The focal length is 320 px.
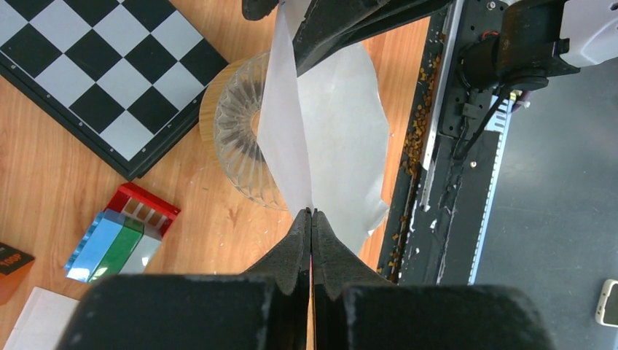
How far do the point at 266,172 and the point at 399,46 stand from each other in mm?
324

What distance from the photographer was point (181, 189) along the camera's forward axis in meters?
0.36

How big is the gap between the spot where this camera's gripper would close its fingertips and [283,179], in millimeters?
24

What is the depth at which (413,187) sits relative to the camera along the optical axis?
45.1cm

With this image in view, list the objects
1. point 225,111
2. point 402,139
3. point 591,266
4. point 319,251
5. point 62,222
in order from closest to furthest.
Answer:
point 319,251, point 225,111, point 62,222, point 402,139, point 591,266

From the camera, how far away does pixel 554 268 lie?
0.52 metres

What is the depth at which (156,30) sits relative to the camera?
31.0 cm

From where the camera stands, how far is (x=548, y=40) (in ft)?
1.00

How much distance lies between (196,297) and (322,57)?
4.78 inches

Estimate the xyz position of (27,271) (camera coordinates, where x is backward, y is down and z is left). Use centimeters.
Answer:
(-32.9, 9.9, 30.3)

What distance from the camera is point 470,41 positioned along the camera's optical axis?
16.98 inches

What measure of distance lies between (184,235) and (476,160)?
0.41 m

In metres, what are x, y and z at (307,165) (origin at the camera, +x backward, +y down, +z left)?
(-0.134, -0.005, 0.003)

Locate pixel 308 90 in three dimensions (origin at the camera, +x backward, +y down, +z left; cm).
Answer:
(-14.3, -4.0, 0.3)

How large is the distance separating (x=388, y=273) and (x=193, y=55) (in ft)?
1.24

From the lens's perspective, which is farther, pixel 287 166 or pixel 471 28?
pixel 471 28

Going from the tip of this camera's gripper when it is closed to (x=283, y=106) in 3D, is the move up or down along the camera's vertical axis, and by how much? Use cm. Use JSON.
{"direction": "up", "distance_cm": 4.9}

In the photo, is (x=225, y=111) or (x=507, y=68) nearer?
(x=225, y=111)

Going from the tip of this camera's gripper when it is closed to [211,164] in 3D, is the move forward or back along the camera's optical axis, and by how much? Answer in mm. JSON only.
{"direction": "forward", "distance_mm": 221}

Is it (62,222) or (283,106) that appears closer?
(283,106)

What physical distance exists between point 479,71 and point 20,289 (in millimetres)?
589

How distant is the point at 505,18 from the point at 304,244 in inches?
14.77

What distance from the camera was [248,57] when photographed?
37.0 cm

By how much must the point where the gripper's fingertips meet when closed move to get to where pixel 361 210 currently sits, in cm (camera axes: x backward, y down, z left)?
(-0.3, -0.2, -2.4)

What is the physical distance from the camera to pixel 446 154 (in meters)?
0.45

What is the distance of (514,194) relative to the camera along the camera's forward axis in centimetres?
48.2

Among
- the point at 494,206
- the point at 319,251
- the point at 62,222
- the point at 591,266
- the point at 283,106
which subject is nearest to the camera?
the point at 319,251
